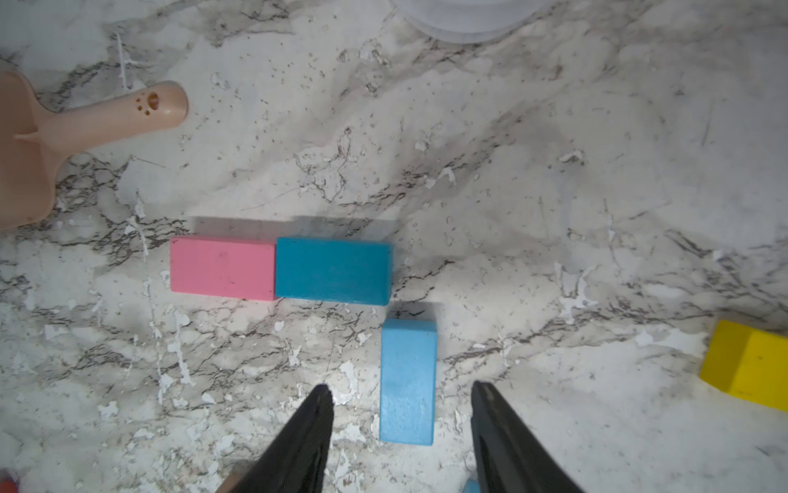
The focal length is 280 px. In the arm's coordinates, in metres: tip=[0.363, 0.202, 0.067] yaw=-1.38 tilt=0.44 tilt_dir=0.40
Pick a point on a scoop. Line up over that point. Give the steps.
Scoop: pixel (107, 114)
Spot straight below the gripper: (405, 349)
Offset right in the picture: about -0.169 m
Offset up in the picture: about 0.114 m
Picture right, in the arm's axes = (cos(yaw), sin(yaw)) = (cos(-1.38), sin(-1.38)) = (0.190, -0.982)
Picture up, in the arm's axes = (-sin(yaw), cos(yaw)) = (0.982, 0.190)
Move = offset right * picture right + offset up * picture up = -0.169 * (0.190, -0.982) + 0.114 * (0.982, 0.190) = (0.080, 0.188) m
New position = tip + move = (0.363, 0.202) + (0.080, 0.188) = (0.443, 0.390) m
Distance to move = sqrt(0.080^2 + 0.188^2) = 0.204 m
Lined up to begin with (within 0.02 m)? 0.204 >= 0.02, so no
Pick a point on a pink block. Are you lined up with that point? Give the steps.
Pink block: pixel (221, 267)
Spot straight below the gripper: (405, 349)
Offset right in the picture: about -0.100 m
Offset up in the picture: about 0.037 m
Picture right, in the arm's axes = (cos(yaw), sin(yaw)) = (cos(-1.38), sin(-1.38)) = (0.190, -0.982)
Picture up, in the arm's axes = (-sin(yaw), cos(yaw)) = (0.982, 0.190)
Move = offset right * picture right + offset up * picture up = -0.100 * (0.190, -0.982) + 0.037 * (0.982, 0.190) = (0.017, 0.105) m
New position = tip + move = (0.363, 0.202) + (0.017, 0.105) = (0.380, 0.307) m
Distance to move = sqrt(0.017^2 + 0.105^2) = 0.106 m
Lined up (within 0.02 m)? 0.106 >= 0.02, so no
